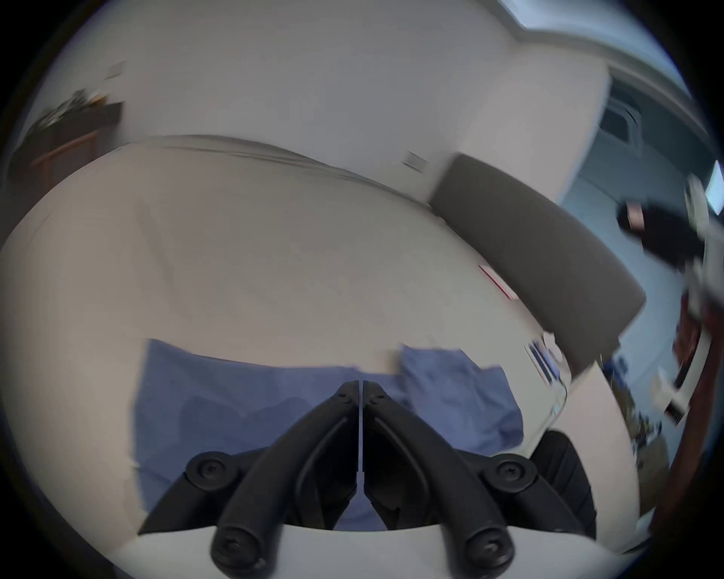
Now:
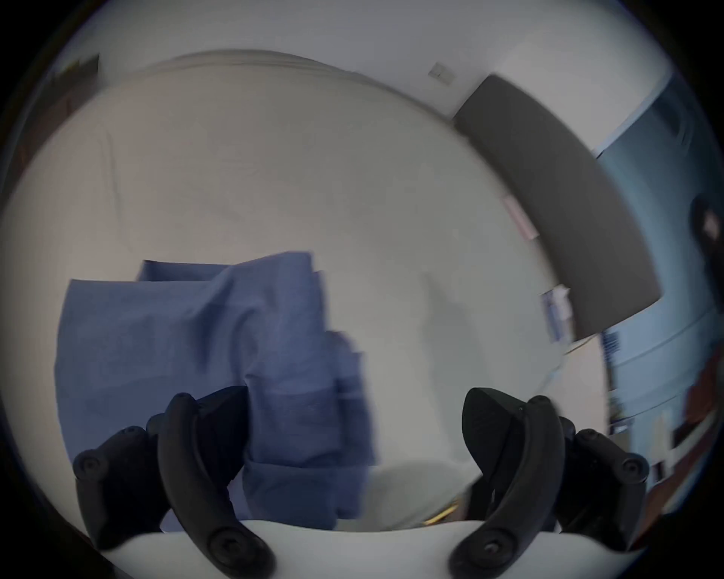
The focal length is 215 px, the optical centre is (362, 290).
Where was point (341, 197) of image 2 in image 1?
[346, 290]
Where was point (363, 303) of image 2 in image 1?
[372, 366]
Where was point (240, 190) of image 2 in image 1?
[273, 284]
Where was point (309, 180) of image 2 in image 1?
[322, 278]
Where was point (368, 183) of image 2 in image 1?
[365, 277]
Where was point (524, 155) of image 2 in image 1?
[493, 223]
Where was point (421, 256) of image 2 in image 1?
[411, 330]
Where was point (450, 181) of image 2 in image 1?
[430, 264]
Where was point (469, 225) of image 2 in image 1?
[449, 299]
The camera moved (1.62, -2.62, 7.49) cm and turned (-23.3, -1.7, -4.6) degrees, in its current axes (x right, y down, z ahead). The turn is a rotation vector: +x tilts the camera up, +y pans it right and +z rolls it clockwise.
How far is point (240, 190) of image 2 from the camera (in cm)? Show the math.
Match in image 1: (273, 284)
Lens distortion: too large to triangulate
Depth ~ 18.7 cm
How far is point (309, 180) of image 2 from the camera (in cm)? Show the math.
Match in image 1: (322, 278)
Lens distortion: too large to triangulate
Depth ~ 23.7 cm
